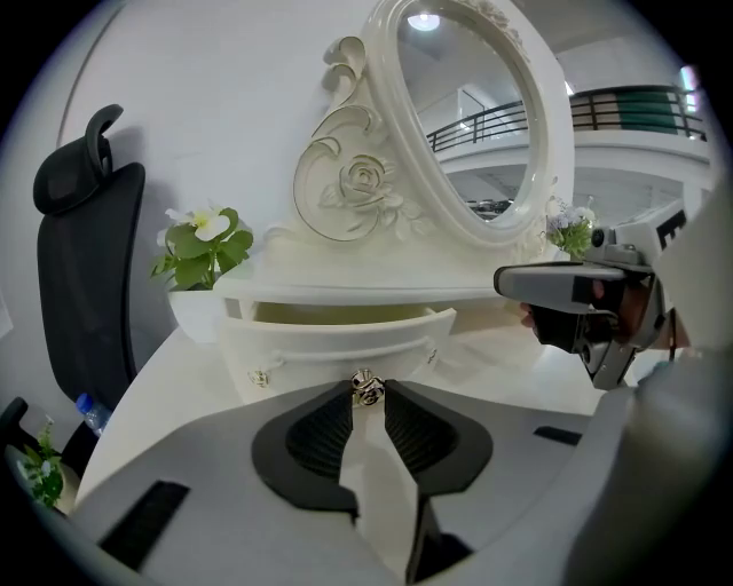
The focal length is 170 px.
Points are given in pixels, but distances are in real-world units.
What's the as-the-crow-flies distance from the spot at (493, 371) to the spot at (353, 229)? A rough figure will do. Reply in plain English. Estimated: 266 mm.
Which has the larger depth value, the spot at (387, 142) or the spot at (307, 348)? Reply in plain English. The spot at (387, 142) is the farther one.
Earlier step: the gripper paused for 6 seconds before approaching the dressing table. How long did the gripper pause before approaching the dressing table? The gripper paused for 6 seconds.
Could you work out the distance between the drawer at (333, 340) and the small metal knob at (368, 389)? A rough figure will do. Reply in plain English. approx 39 mm
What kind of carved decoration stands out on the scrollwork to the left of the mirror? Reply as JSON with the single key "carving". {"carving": "flower"}
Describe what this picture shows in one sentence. A black-jawed gripper is at the knob of a partly open drawer on a white dressing table with an oval mirror, with potted flowers and a black office chair nearby.
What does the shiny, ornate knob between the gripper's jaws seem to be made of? Gold-toned metal
